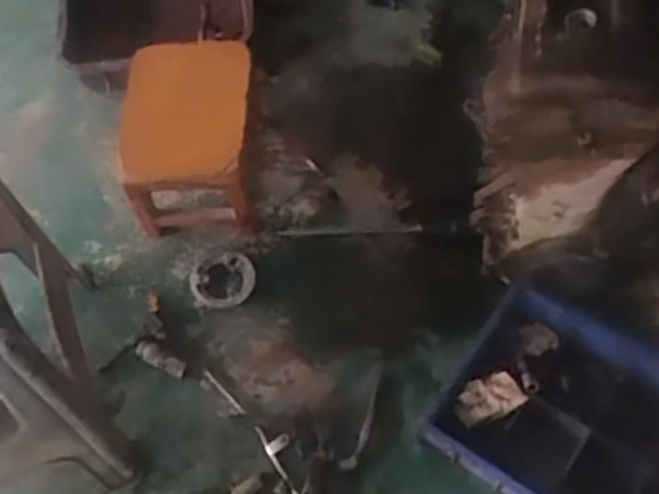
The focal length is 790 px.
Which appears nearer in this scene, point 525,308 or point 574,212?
point 574,212

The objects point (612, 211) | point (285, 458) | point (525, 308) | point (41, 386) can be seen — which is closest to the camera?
point (41, 386)

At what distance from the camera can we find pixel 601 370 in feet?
4.801

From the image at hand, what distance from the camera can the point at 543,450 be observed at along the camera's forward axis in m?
1.431

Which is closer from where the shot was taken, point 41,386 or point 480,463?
point 41,386

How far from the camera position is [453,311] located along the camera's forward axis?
1.538 meters

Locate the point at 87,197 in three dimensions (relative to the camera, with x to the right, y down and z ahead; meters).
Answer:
(-0.487, -0.099, 1.550)

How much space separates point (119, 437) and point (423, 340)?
0.598 metres

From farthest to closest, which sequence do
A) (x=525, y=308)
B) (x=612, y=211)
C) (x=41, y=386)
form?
1. (x=525, y=308)
2. (x=612, y=211)
3. (x=41, y=386)

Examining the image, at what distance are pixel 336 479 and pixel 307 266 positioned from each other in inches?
15.85

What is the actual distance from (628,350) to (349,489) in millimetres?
554

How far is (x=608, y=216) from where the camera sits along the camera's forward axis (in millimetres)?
1189

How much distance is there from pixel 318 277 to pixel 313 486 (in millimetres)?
388

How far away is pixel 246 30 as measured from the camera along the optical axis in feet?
5.957

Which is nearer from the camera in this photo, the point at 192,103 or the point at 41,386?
the point at 41,386

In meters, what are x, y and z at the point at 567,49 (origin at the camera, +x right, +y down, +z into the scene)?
(0.283, -0.238, 1.002)

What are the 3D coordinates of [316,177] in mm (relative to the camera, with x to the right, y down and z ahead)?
(-29, -145, 1663)

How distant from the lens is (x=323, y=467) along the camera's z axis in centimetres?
131.8

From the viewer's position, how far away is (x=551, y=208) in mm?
1203

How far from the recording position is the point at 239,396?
4.572 feet

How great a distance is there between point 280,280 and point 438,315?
305mm

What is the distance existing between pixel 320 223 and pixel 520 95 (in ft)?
2.130

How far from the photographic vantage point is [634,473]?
53.34 inches
